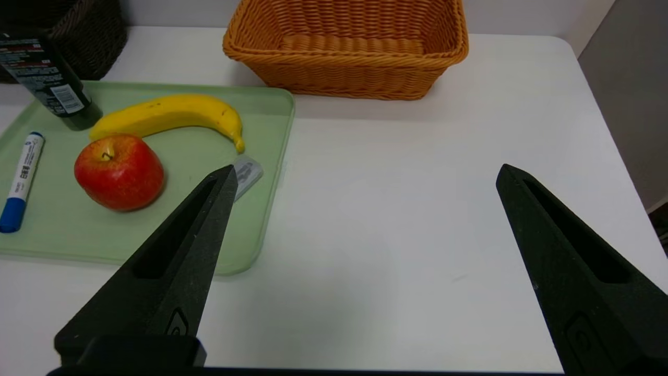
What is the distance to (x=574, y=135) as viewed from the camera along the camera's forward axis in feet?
1.367

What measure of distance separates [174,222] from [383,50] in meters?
0.483

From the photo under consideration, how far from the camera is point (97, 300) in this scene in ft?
0.218

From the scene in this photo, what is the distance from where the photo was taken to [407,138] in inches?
16.73

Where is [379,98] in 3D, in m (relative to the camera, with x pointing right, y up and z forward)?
(0.059, 0.125, 0.464)

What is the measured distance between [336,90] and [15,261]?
1.350 ft

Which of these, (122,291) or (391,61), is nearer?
(122,291)

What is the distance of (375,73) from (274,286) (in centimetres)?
27.0

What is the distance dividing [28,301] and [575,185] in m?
0.583

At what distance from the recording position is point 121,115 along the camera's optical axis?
0.415m

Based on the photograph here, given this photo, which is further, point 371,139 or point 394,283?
point 371,139

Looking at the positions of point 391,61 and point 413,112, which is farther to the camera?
point 413,112

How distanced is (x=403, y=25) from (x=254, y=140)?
284mm

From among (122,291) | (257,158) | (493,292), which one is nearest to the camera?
(122,291)

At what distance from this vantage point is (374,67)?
0.392 m

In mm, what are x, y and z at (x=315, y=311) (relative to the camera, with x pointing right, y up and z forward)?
(-20, -112, 312)

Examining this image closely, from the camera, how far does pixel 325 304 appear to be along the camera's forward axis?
315mm

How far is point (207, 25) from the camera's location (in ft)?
1.932

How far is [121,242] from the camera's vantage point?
35.8 cm

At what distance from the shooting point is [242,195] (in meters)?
0.384

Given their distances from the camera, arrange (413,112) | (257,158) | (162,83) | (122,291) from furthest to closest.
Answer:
(162,83), (413,112), (257,158), (122,291)

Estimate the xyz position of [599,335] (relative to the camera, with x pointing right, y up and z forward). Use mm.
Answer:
(54, -30, 68)

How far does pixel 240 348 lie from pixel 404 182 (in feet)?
0.782
